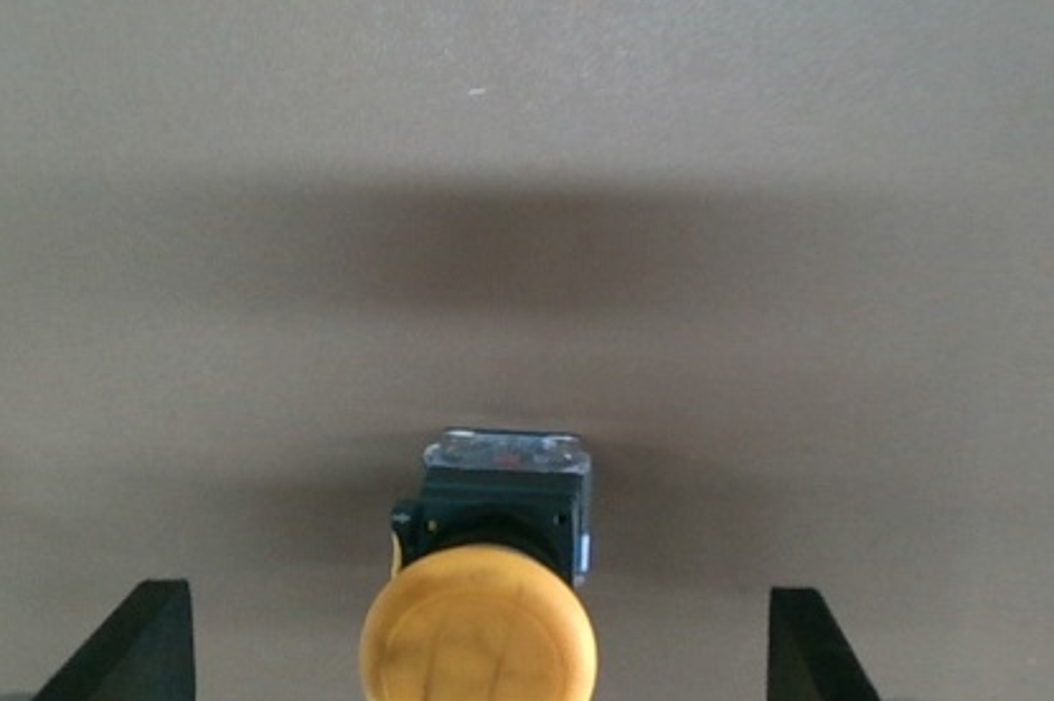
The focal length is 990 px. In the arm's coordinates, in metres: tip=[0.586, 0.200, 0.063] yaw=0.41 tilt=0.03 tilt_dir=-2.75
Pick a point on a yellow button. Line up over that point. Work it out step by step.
Yellow button: pixel (478, 638)
Going straight down, the gripper lands at: (490, 613)
Offset right in the image ≈ -0.001 m
Offset up in the image ≈ -0.001 m
Image right, in the arm's axes = (cos(yaw), sin(yaw)) = (cos(0.41), sin(0.41)) = (0.917, 0.399)
Image up, in the arm's axes = (-sin(yaw), cos(yaw)) = (-0.399, 0.917)
Move = offset right × image right + offset up × image up = -0.001 × (0.917, 0.399) + (-0.001) × (-0.399, 0.917) = (-0.001, -0.001) m
Goal = tip + move = (0.586, 0.200) + (-0.001, -0.001) = (0.585, 0.199) m
Distance to move = √((-0.001)² + (-0.001)²) = 0.001 m
Lined up before the move (within 0.02 m)? 0.001 < 0.02, so yes
